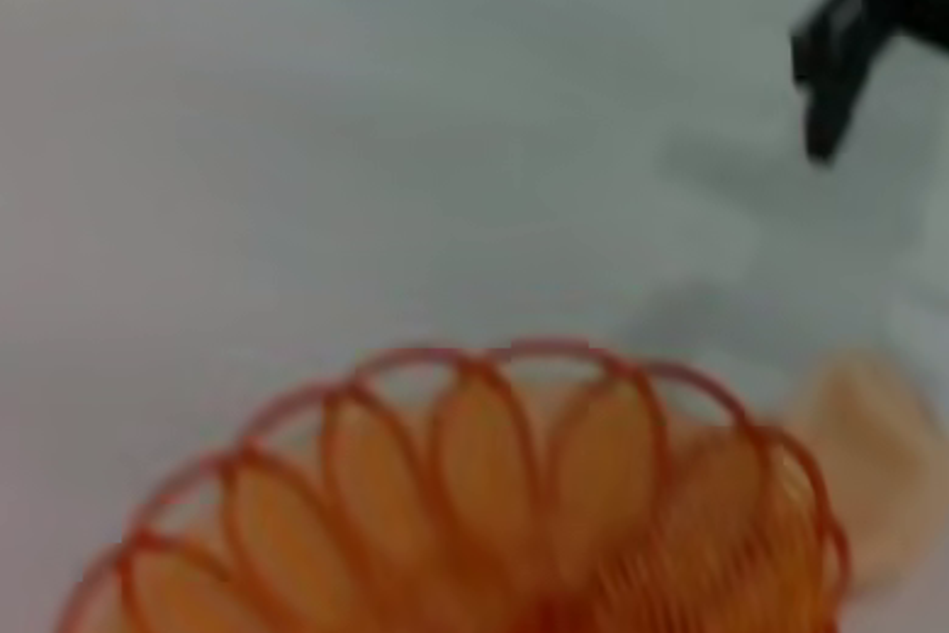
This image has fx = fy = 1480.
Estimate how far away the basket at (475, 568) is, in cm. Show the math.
Actual size ≈ 15.7 cm
Edges: (122, 539), (845, 539)
Size in pixels = 845 - 122 = 723 px
Distance from the camera = focal length * actual size / size in pixels = 1480 * 15.7 / 723 = 32.1 cm
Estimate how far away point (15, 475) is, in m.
0.371
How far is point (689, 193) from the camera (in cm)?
56.7
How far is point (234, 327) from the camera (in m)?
0.441
